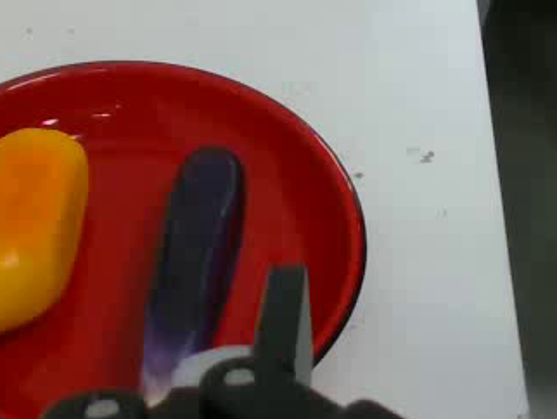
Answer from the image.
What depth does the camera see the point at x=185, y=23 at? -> 701 millimetres.
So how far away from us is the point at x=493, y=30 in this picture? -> 1640 millimetres.
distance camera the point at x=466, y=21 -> 734 millimetres.
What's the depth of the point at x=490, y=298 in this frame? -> 580 millimetres.
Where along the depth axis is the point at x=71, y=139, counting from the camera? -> 564 millimetres.
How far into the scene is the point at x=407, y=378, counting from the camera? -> 544 millimetres.
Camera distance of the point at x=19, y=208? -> 519 millimetres.
